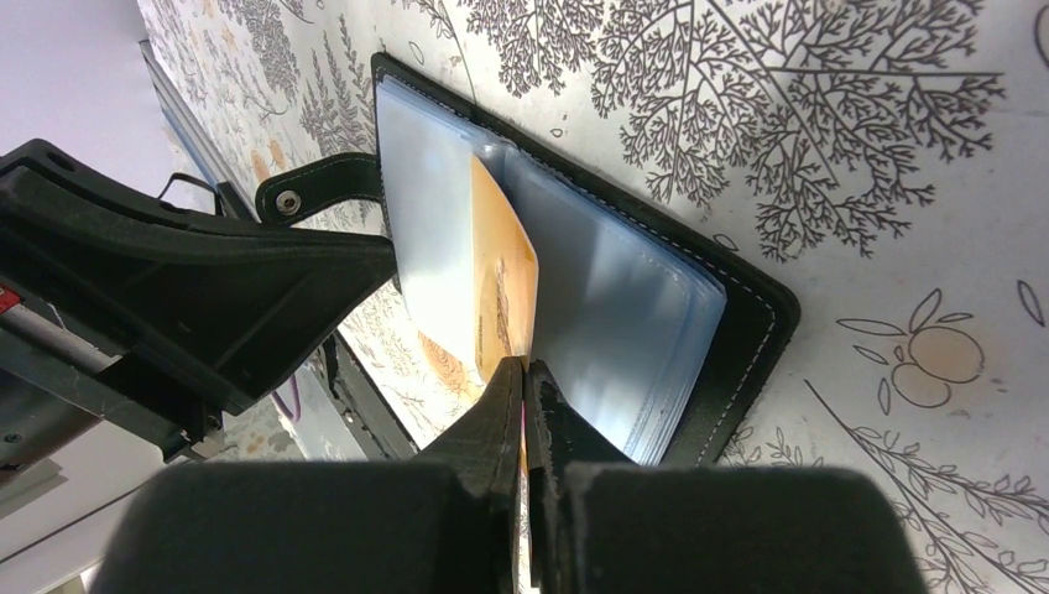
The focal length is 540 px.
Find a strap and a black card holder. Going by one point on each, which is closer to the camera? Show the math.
Strap: at (337, 180), depth: about 21.1 cm
Black card holder: at (762, 312), depth: about 10.3 cm
Comparison: 10.3 < 21.1
Closer: black card holder
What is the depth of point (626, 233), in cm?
11.7
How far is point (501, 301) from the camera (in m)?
0.152
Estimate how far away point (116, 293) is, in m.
0.166
